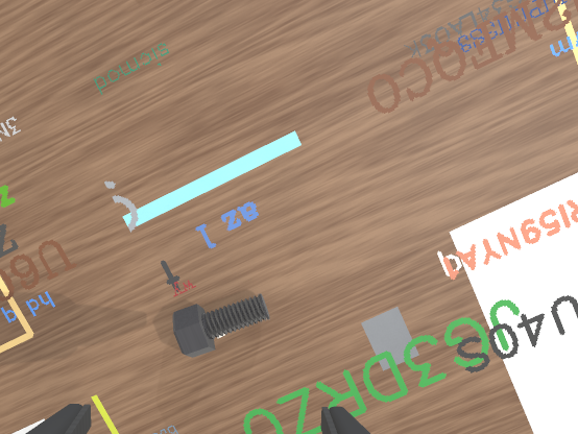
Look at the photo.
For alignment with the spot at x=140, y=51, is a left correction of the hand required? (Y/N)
Y.
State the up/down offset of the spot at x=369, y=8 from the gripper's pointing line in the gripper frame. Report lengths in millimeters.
160 up
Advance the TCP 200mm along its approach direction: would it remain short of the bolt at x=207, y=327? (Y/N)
N.
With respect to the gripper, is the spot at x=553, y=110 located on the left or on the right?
right
